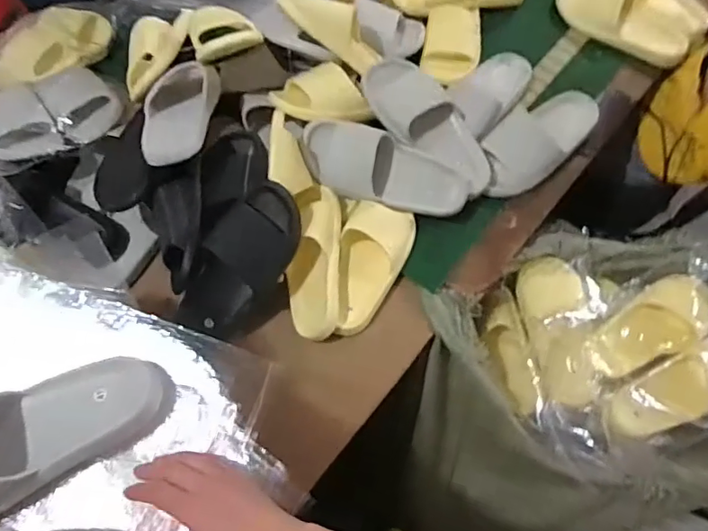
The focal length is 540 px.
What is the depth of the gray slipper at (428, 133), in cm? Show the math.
Edge pixels: (363, 76), (491, 178)
Real size across the view ≈ 27.1 cm
Size in the image = sqrt((491 - 363)^2 + (178 - 76)^2) = 164 px
Depth = focal length * real size / size in the image = 540 * 27.1 / 164 = 89.2 cm
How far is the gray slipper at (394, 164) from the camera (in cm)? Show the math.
Edge pixels: (302, 149), (469, 190)
Real size across the view ≈ 27.3 cm
Size in the image = sqrt((469 - 302)^2 + (190 - 149)^2) = 172 px
Depth = focal length * real size / size in the image = 540 * 27.3 / 172 = 85.7 cm
